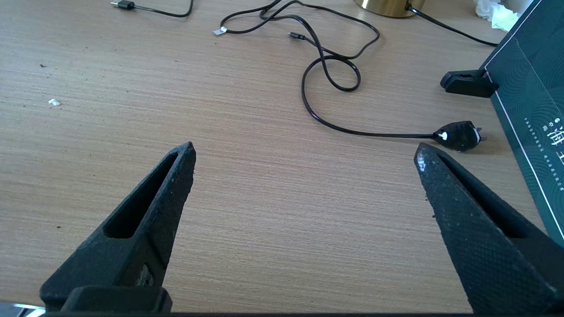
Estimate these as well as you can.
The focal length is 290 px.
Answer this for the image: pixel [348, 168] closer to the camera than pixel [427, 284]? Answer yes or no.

No.

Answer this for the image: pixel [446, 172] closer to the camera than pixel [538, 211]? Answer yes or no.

Yes.

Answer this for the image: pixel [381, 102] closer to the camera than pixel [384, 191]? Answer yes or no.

No.

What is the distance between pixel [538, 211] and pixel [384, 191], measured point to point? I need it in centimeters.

15.3 centimeters.

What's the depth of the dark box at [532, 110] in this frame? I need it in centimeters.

29.3 centimeters.

